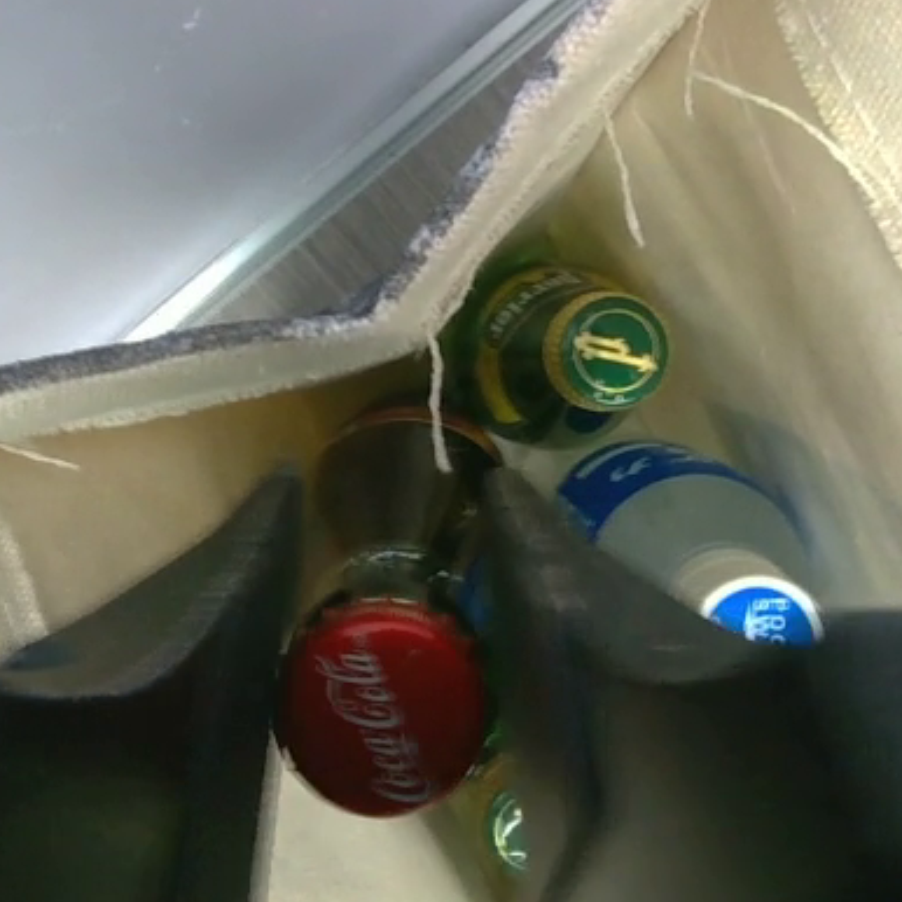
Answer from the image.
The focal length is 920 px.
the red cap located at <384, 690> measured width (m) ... 0.024
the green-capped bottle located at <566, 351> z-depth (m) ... 0.209
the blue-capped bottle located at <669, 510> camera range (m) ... 0.223
